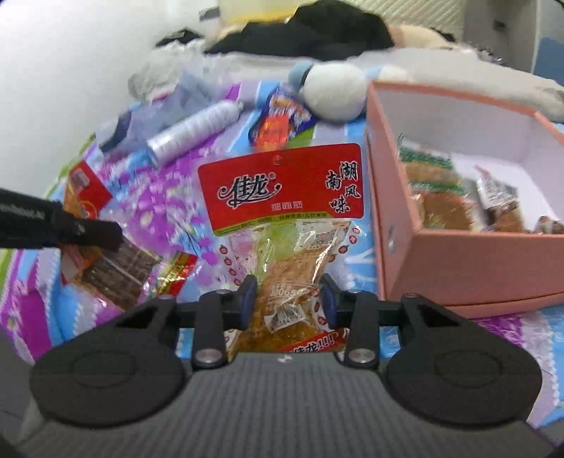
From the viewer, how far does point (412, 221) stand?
5.45 inches

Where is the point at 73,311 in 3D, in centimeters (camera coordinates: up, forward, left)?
(-12.0, 23.6, 27.4)

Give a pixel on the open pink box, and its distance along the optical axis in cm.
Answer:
[458, 260], 14.2 cm

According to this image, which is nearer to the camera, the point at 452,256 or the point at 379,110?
the point at 452,256

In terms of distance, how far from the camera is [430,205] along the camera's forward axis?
0.251m

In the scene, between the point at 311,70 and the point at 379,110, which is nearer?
the point at 379,110

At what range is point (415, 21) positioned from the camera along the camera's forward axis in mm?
1294

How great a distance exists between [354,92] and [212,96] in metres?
0.296

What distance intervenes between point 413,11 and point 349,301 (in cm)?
206.9

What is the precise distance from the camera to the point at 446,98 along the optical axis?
327 mm

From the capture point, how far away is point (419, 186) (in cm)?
31.1

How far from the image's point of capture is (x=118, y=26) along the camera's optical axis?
1.036 meters

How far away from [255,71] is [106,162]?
1.457 ft

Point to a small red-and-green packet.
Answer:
(176, 275)

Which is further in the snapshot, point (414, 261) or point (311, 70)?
point (311, 70)

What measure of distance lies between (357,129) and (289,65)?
33.2cm

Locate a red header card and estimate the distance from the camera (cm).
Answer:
(282, 186), 14.3 cm

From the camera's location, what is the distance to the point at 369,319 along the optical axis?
7.5cm

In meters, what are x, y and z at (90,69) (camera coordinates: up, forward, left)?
(0.803, 0.938, 1.064)

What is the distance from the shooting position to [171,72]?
2.402 feet
